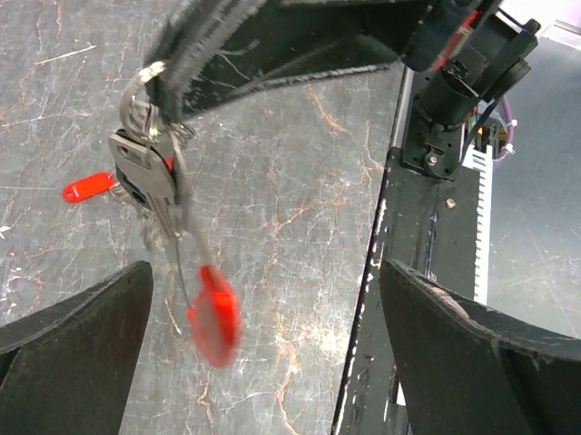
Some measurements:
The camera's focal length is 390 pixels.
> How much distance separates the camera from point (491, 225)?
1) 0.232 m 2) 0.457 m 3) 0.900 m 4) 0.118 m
2
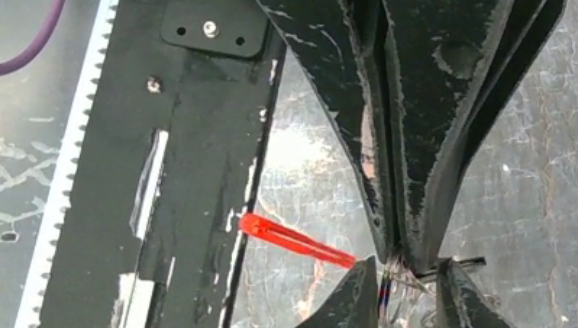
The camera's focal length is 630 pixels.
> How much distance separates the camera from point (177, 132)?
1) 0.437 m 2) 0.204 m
1
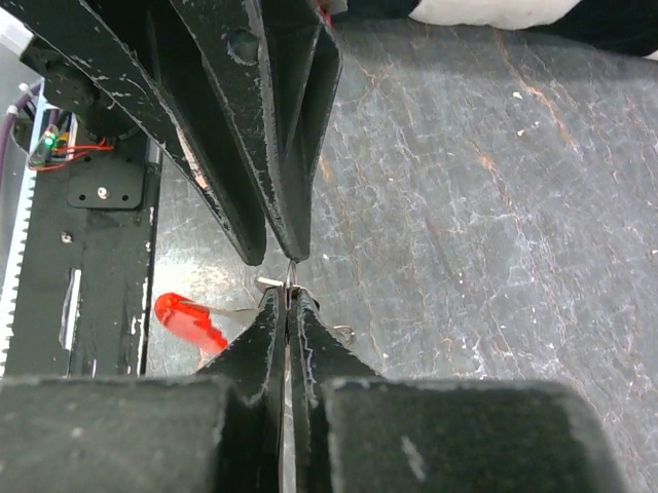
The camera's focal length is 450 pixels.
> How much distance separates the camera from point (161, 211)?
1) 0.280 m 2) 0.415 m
2
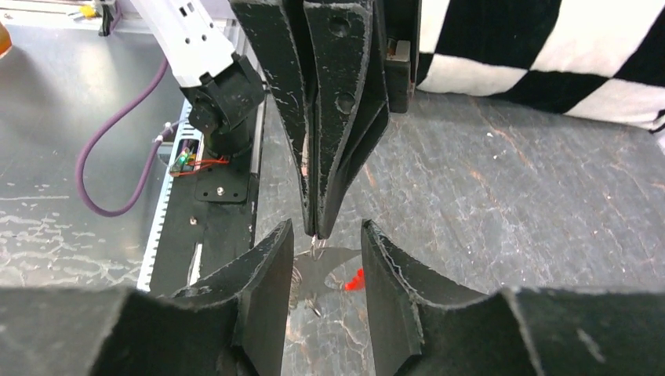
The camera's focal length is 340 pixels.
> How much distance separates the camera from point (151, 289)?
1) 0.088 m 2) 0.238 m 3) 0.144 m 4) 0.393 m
4
